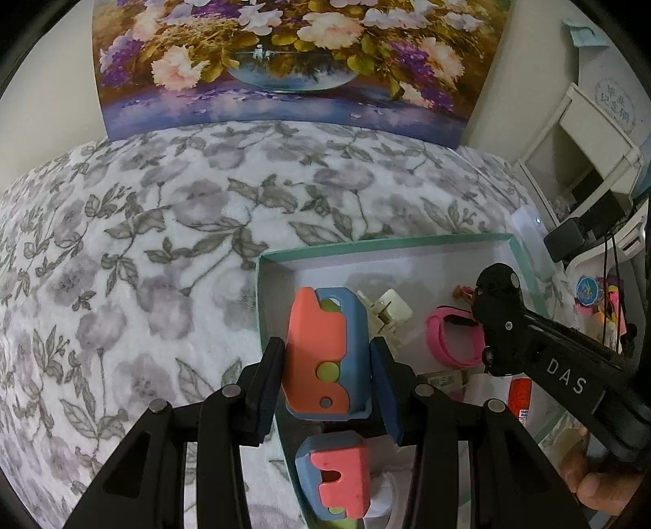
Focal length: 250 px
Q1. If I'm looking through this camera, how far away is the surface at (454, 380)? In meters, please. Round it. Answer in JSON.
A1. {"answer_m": 0.15}

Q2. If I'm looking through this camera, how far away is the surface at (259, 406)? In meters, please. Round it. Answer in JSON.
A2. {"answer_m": 0.07}

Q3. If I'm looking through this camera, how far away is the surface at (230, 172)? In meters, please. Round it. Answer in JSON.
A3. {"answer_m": 0.24}

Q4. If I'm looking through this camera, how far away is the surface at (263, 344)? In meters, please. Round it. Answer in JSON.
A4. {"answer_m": 0.15}

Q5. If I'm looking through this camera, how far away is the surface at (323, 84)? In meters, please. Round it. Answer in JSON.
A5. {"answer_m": 0.26}

